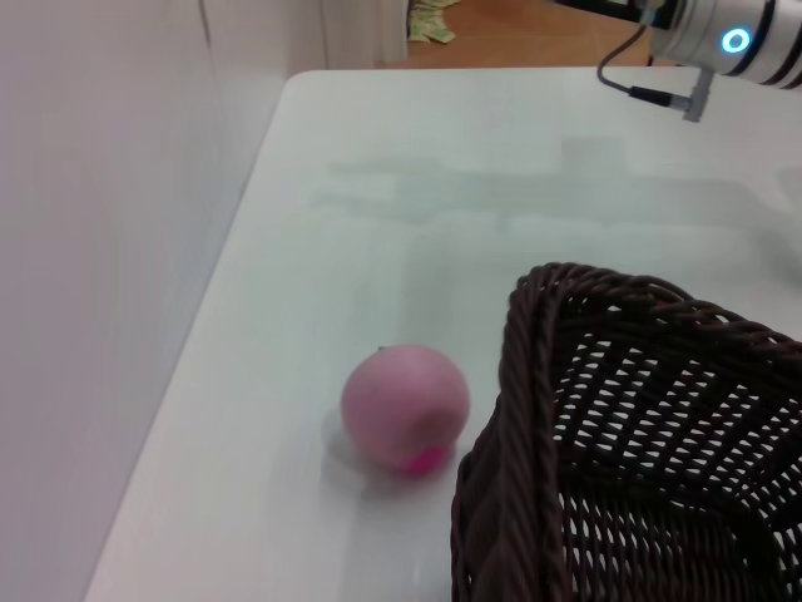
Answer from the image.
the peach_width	0.062 m
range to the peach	0.364 m
